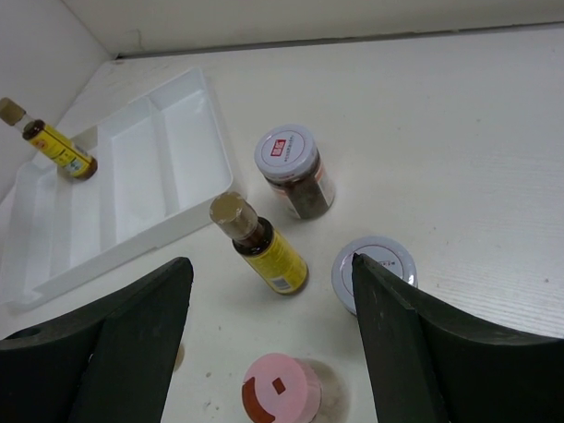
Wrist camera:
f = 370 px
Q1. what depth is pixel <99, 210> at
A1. It's about 0.515 m away.

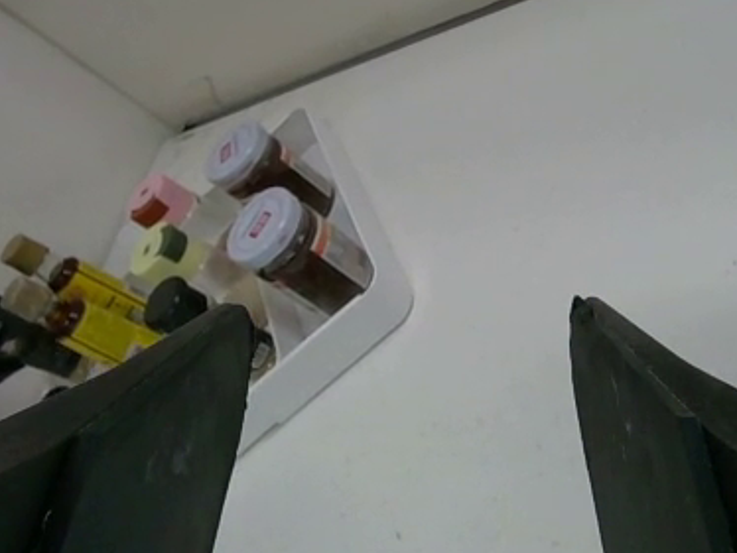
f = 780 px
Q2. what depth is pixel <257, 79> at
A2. It's about 0.879 m away.

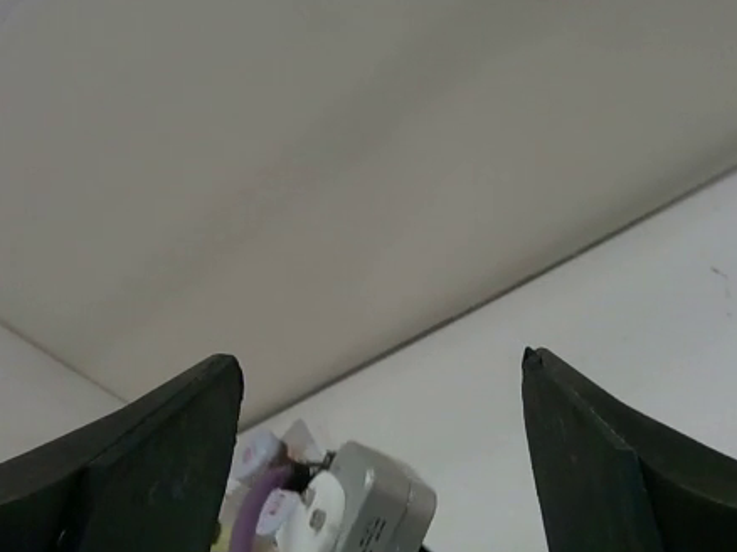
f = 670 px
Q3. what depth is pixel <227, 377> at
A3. It's about 0.137 m away.

